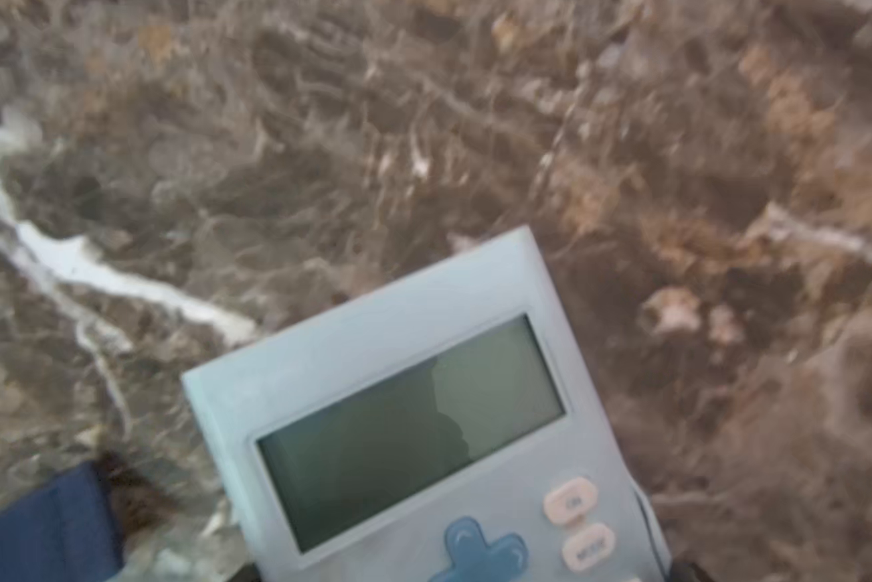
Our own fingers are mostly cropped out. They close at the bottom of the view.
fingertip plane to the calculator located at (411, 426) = 0.4 inches.
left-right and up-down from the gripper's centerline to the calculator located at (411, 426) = 0.5 inches left, 0.9 inches up.
